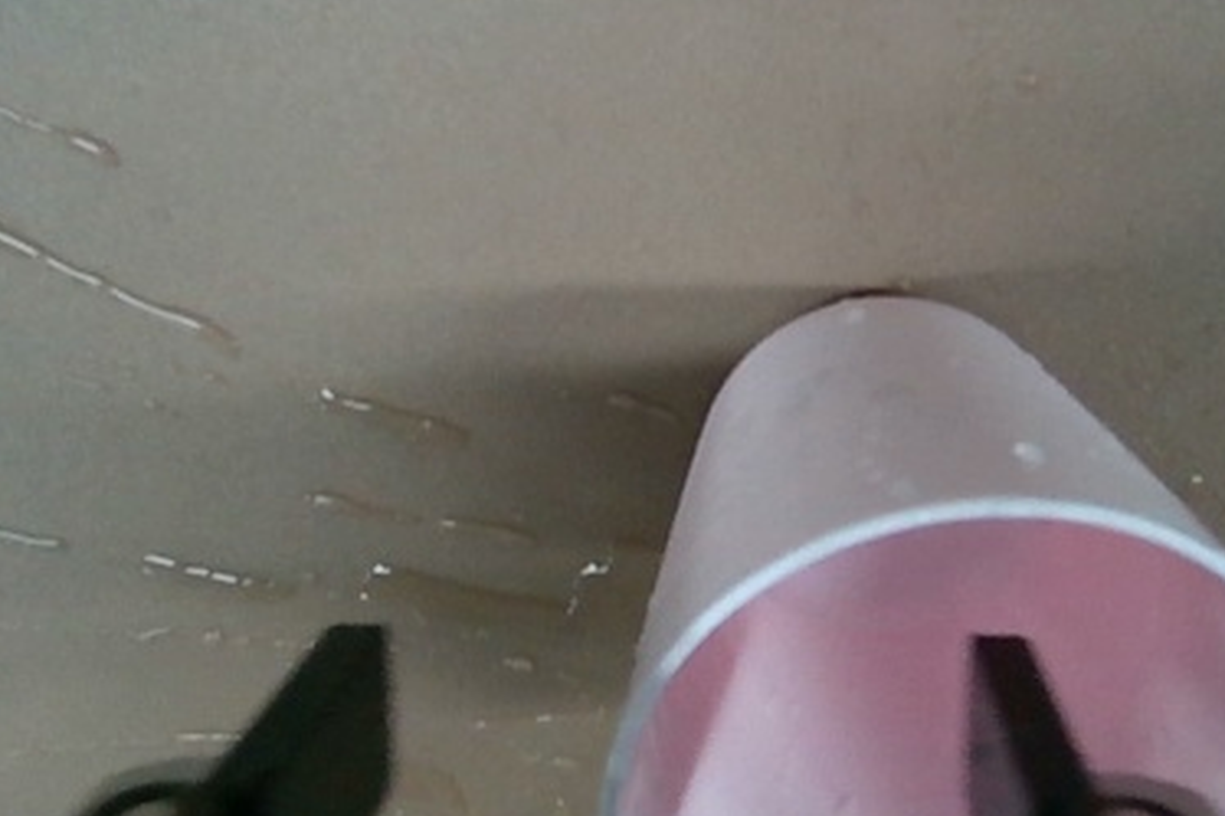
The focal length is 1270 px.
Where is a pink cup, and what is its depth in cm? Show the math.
Pixel: (902, 496)
Edges: (613, 746), (1216, 545)
Size in the image = √((1216 − 613)² + (746 − 545)²) = 636 px
Actual size ≈ 6.0 cm
Depth = focal length × actual size / size in the image = 1270 × 6.0 / 636 = 12.0 cm
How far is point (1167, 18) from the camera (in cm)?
18.5
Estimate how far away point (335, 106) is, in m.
0.186
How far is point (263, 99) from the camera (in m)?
0.185
